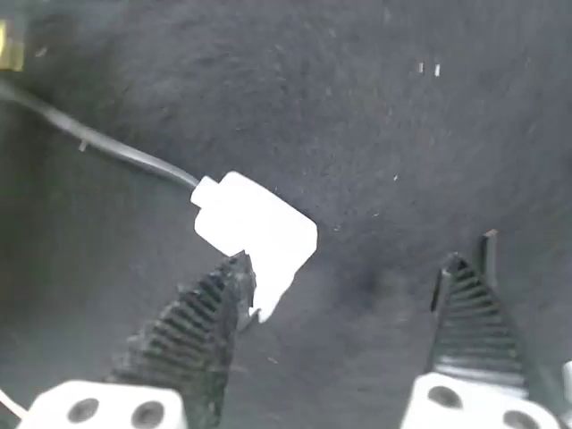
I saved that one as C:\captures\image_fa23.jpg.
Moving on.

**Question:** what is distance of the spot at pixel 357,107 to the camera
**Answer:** 6.7 inches

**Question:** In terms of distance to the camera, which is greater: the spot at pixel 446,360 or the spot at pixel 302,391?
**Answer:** the spot at pixel 302,391

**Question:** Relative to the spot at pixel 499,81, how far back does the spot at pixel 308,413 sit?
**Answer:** 2.6 inches

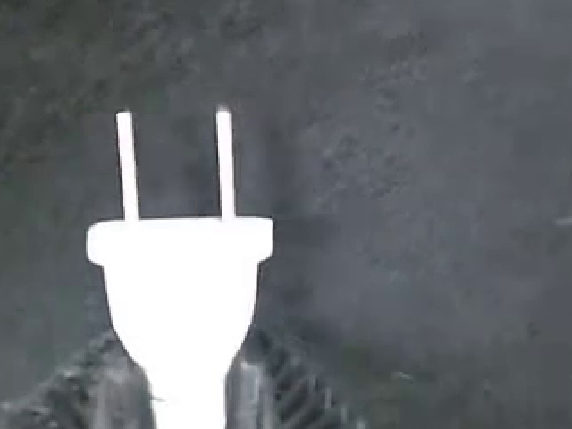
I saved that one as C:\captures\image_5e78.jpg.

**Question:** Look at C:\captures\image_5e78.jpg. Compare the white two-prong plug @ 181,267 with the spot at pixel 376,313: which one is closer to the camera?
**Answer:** the white two-prong plug @ 181,267

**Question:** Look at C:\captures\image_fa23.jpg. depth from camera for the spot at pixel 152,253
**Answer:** 7.7 inches

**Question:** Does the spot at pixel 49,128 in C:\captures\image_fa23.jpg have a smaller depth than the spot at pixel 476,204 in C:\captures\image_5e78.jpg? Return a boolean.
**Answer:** false

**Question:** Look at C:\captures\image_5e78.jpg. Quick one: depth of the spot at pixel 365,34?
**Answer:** 4.9 inches

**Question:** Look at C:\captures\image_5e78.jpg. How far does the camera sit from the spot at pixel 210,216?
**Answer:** 5.0 inches

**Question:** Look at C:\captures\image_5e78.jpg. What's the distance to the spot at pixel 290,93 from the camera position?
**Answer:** 4.9 inches

